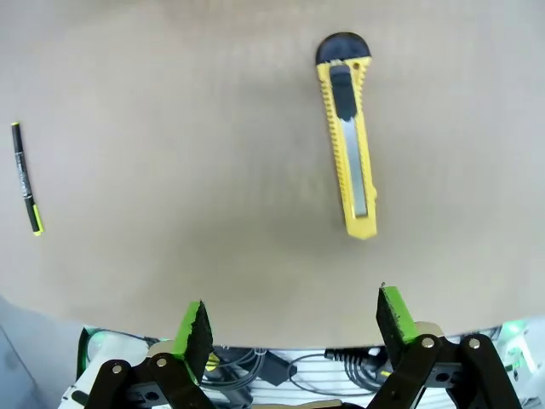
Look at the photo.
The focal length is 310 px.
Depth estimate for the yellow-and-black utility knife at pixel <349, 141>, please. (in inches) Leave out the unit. 8.1
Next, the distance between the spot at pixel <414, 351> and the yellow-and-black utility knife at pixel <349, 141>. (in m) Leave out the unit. 0.150
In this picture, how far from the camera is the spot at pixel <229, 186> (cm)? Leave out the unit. 23.7
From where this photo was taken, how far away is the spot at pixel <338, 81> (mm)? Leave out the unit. 186
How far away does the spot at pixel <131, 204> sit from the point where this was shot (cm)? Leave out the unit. 25.7
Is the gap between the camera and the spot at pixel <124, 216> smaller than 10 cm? no
